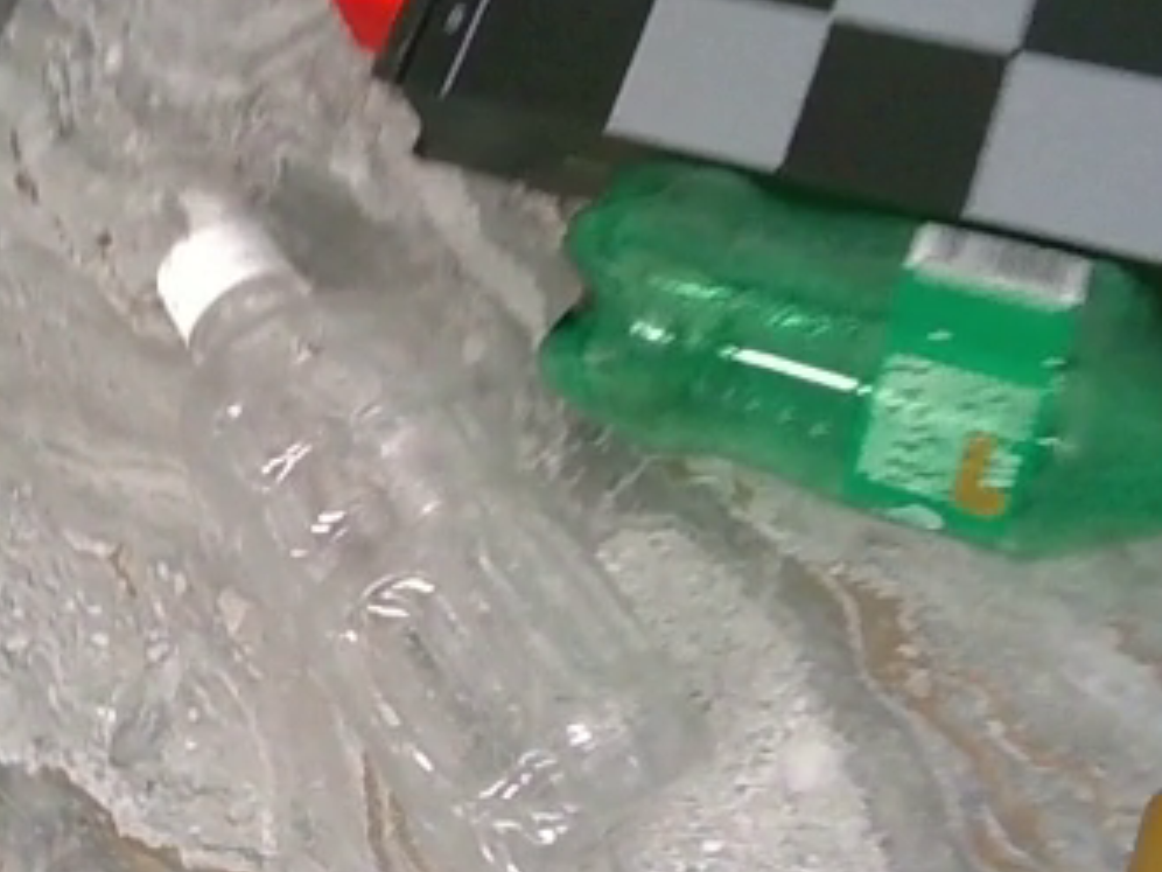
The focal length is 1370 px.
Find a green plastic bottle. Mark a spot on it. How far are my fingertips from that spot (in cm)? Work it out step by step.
Where the fingertips would meet: pixel (457, 866), depth ≈ 9.3 cm
Green plastic bottle: pixel (992, 390), depth ≈ 24.8 cm
Ahead = object depth − fingertip depth = 24.8 − 9.3 = 15.5 cm
Right of the fingertips ≈ 9.9 cm
Down from the fingertips ≈ -2.8 cm
Total distance = √(ahead² + right² + down²) = √(15.5² + 9.9² + (-2.8)²) = 18.6 cm
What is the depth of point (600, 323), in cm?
28.4
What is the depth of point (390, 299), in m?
0.35
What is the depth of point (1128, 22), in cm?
28.8
